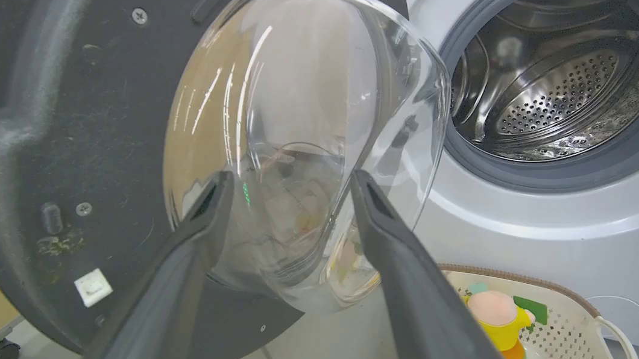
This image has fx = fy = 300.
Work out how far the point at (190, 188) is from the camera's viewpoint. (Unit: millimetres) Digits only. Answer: 191
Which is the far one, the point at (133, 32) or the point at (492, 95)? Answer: point at (492, 95)
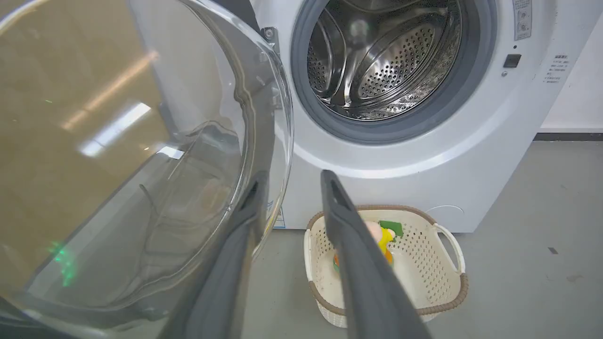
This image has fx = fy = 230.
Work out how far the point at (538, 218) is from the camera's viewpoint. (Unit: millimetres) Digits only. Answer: 673
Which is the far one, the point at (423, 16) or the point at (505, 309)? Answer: point at (423, 16)
